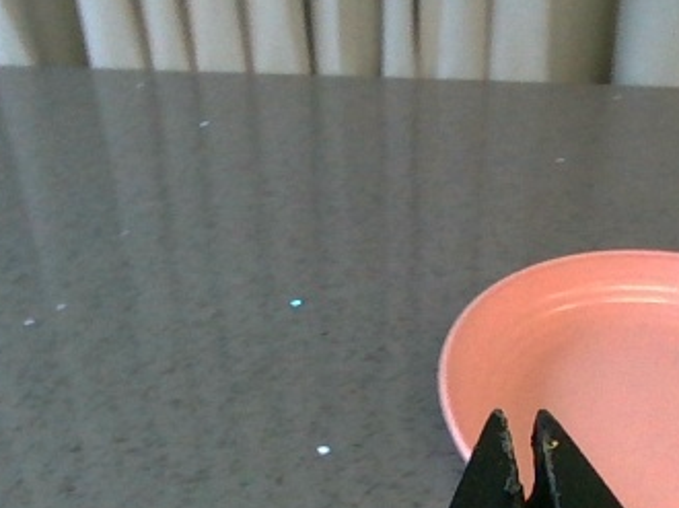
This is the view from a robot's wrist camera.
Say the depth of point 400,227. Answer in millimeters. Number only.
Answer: 487
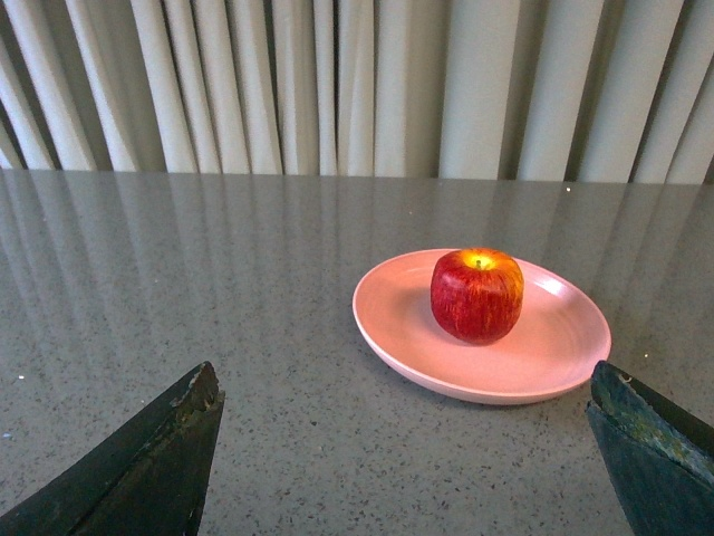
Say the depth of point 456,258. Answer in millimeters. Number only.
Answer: 336
